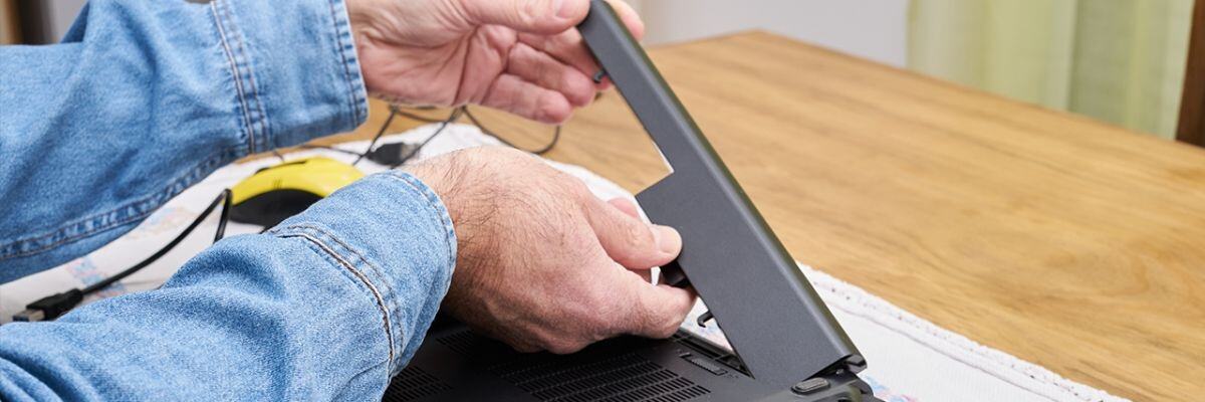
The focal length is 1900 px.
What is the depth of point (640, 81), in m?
1.369
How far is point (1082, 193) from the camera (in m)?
1.633
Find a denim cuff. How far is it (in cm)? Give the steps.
Location: (387, 251)
Edge pixels: (348, 186), (430, 324)
Size in pixels = √((430 - 348)² + (324 - 186)²) = 161 px
Actual size ≈ 9.5 cm
Depth = focal length · actual size / size in pixels = 1900 · 9.5 / 161 = 112.1 cm
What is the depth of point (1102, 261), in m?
1.487
